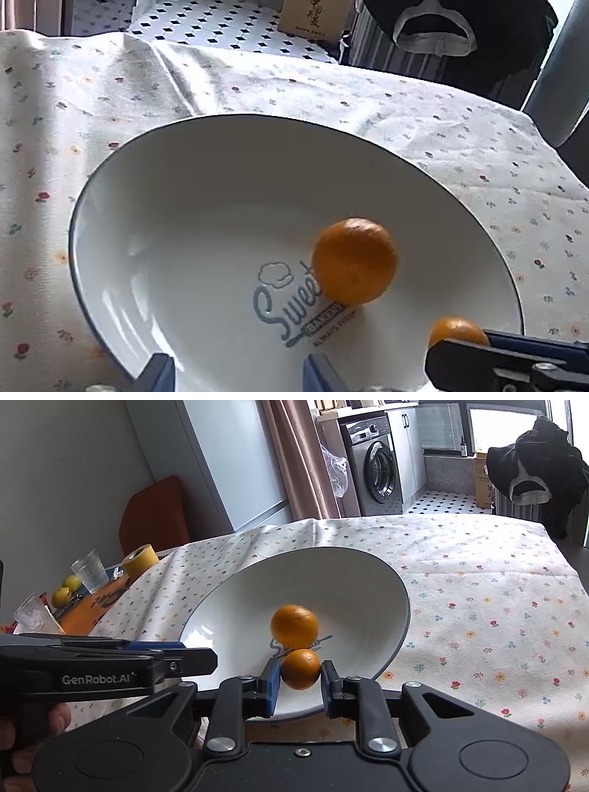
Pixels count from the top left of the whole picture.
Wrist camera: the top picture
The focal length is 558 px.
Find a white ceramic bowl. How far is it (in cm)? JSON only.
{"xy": [130, 251], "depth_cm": 24.5}
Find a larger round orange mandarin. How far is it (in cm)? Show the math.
Position in the image: (355, 260)
Endpoints: (314, 278), (394, 244)
Apparent size = sqrt((394 - 314)^2 + (278 - 244)^2) = 87 px
Physical size: about 4.0 cm
Distance = focal length * physical size / apparent size = 558 * 4.0 / 87 = 25.7 cm
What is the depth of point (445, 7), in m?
1.070
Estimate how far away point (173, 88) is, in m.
0.390
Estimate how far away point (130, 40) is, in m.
0.441
